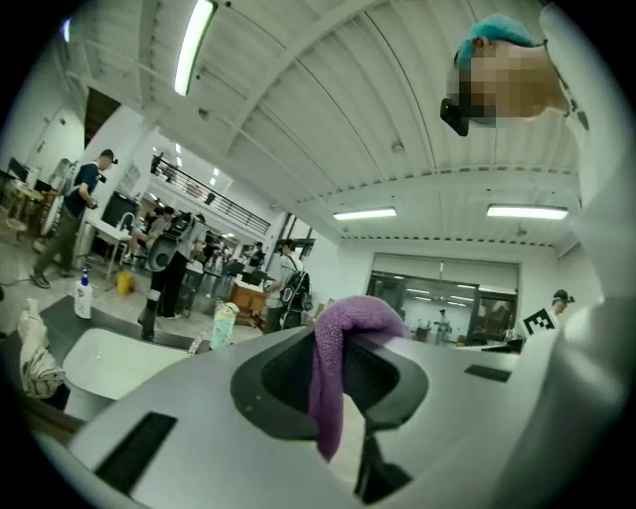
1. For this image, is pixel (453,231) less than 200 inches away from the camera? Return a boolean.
true
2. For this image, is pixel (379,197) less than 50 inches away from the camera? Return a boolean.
false
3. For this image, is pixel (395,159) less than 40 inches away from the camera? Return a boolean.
false
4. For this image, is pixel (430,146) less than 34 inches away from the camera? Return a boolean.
false
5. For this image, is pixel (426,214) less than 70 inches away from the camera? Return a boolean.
false
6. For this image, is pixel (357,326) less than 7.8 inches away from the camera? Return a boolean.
true
